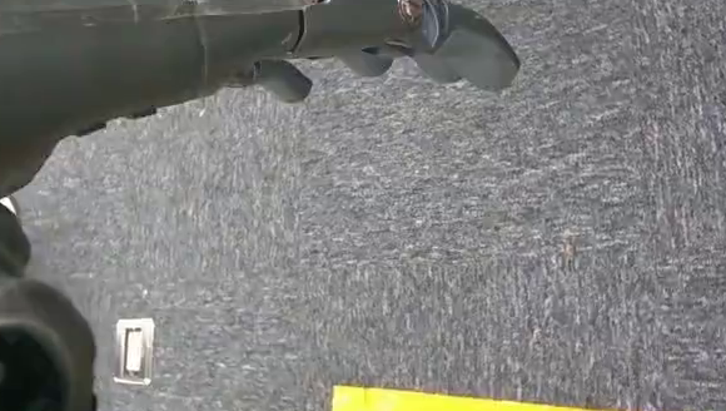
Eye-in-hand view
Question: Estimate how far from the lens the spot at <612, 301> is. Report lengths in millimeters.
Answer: around 549 millimeters

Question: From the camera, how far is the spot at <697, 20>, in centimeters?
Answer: around 56 centimeters

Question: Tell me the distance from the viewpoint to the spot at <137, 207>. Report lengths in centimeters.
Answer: around 105 centimeters

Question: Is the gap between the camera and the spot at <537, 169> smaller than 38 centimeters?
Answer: nope

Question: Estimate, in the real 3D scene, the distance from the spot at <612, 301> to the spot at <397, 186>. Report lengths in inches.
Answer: around 12 inches

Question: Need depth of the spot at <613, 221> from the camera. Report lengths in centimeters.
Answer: around 57 centimeters

